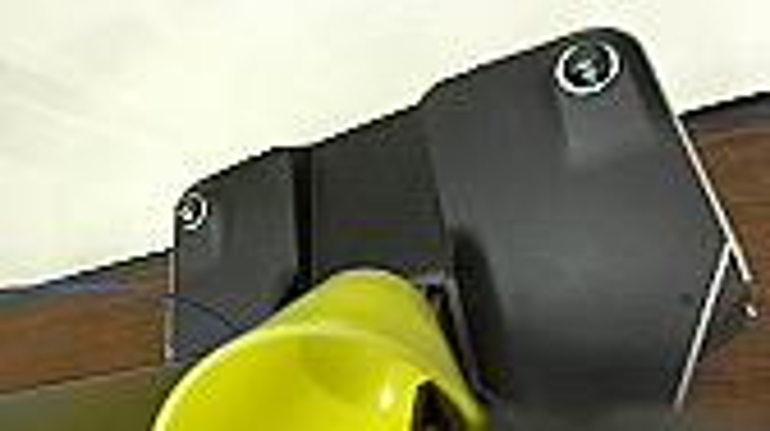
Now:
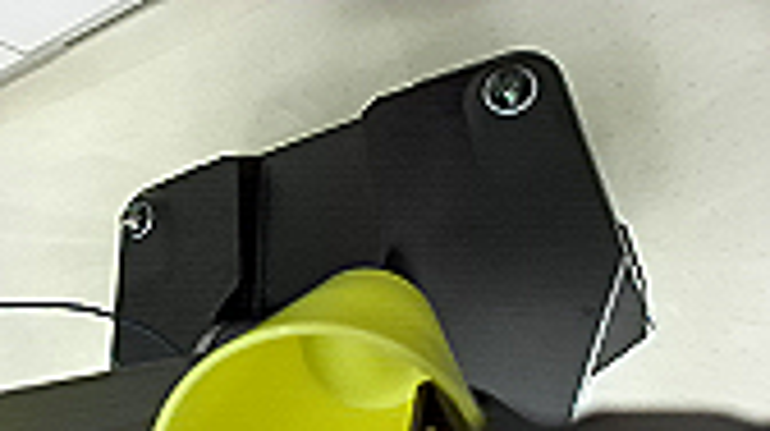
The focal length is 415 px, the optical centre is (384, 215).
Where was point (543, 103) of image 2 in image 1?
[625, 80]
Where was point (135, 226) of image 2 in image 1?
[188, 217]
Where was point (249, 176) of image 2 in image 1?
[302, 167]
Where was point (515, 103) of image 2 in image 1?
[595, 81]
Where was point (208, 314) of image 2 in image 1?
[265, 304]
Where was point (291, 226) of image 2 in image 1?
[346, 216]
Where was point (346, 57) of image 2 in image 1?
[390, 48]
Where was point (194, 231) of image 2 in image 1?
[249, 221]
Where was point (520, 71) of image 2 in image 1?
[598, 46]
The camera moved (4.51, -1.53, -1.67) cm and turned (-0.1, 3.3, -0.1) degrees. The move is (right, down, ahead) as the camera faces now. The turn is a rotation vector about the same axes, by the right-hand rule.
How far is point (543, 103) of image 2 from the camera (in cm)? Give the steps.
Match in image 1: (625, 80)
Lens distortion: small
With the camera's turn undone = (625, 80) rotated by (0.1, -3.3, 0.1) degrees = (594, 84)
Parallax in x = 594 - 543 = 51 px
Pixels from centre = 594 - 384 = 210 px
Depth = (focal length * move right - pixels from centre * move ahead) / parallax = (415 * 4.51 - 210 * (-1.67)) / 51 = (1871.65 - (-350.7)) / 51 = 2222.35 / 51 = 43.6 cm
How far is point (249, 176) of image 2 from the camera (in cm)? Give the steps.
Match in image 1: (302, 167)
Lens distortion: small
With the camera's turn undone = (302, 167) rotated by (0.1, -3.3, 0.1) degrees = (277, 165)
Parallax in x = 277 - 249 = 28 px
Pixels from centre = 277 - 384 = -107 px
Depth = (focal length * move right - pixels from centre * move ahead) / parallax = (415 * 4.51 - (-107) * (-1.67)) / 28 = (1871.65 - 178.69) / 28 = 1692.96 / 28 = 60.5 cm
